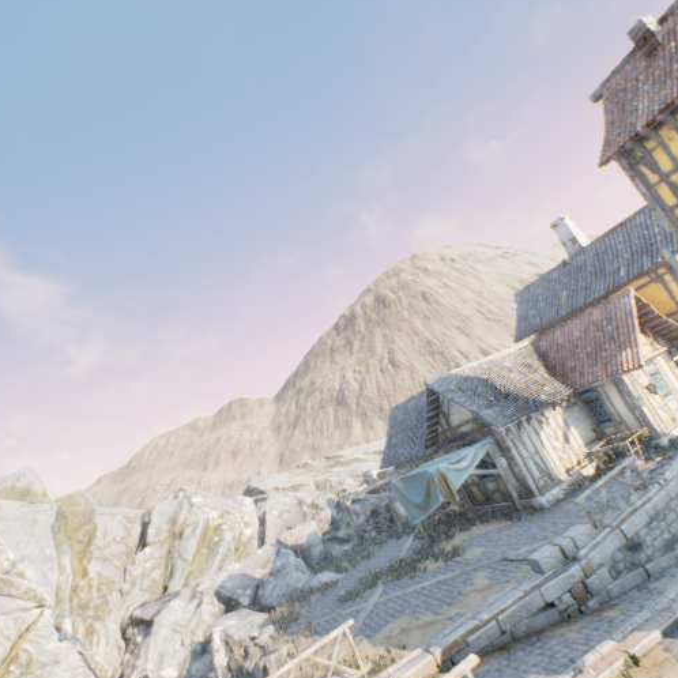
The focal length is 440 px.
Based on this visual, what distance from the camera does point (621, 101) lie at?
15.6 meters

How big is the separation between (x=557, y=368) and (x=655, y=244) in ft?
24.6

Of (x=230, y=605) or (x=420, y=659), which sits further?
(x=230, y=605)

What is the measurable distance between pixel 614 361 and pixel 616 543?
9223 millimetres

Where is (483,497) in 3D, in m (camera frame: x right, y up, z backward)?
(6.44, -7.21, -19.73)

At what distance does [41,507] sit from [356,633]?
21511 mm

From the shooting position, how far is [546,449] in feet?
61.3

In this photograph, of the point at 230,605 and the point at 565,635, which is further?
the point at 230,605

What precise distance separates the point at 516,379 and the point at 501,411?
342cm

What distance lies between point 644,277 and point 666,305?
1666 mm

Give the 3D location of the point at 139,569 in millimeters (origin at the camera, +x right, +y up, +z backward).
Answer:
(-11153, -12905, -22890)

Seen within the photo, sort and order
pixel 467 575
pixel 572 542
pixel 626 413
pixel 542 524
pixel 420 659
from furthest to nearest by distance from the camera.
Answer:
pixel 626 413 → pixel 542 524 → pixel 467 575 → pixel 572 542 → pixel 420 659

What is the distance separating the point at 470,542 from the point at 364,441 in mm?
62714

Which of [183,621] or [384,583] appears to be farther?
[183,621]

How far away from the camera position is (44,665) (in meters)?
17.2

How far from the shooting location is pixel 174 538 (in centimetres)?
2453

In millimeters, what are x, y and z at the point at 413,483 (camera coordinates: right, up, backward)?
(3007, -6071, -17999)

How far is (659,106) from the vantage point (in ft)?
44.0

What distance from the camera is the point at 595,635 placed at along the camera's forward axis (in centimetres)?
950

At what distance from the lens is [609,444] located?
19279 millimetres

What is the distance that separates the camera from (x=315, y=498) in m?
30.2

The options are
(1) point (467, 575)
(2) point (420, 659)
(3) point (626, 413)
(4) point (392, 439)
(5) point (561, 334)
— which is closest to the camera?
(2) point (420, 659)

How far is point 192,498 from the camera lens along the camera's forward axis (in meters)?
27.1
